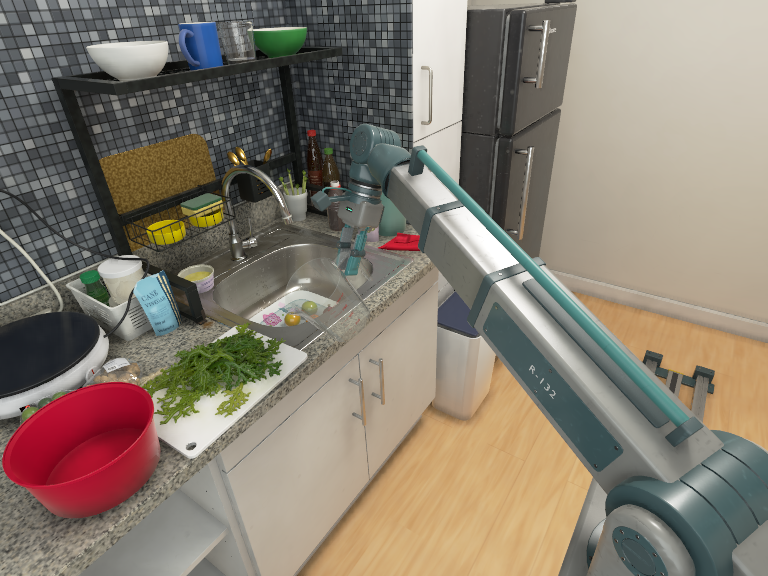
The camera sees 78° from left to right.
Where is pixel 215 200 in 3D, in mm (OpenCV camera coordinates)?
(-436, -227, 1217)

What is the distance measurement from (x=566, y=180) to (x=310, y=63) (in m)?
1.565

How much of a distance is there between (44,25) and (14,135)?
0.229 meters

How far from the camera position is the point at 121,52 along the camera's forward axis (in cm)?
88.9

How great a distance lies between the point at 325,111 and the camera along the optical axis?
1.516 metres

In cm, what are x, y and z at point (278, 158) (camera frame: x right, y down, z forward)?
(-33.5, -41.2, 149.4)

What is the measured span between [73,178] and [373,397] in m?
0.947

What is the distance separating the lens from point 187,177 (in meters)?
1.294

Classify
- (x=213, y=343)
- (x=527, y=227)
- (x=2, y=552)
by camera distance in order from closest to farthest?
1. (x=2, y=552)
2. (x=213, y=343)
3. (x=527, y=227)

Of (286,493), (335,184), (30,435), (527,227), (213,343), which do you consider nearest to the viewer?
(30,435)

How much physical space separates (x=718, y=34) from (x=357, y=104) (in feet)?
5.083

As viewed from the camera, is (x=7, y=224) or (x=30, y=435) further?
(x=7, y=224)

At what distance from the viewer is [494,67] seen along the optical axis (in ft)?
4.877

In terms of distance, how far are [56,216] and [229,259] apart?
17.11 inches

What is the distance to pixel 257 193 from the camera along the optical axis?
1374mm

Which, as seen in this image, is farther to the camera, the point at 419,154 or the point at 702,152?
the point at 702,152

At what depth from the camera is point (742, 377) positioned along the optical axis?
2.081m

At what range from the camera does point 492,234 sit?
2.024ft

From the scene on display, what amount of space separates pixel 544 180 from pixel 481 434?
43.03 inches

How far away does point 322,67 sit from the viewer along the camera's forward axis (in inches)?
56.88

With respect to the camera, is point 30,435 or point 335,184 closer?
point 30,435

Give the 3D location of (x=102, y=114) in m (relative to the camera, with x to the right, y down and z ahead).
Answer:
(-0.647, -0.399, 1.081)

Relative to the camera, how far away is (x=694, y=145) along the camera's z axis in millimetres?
2087
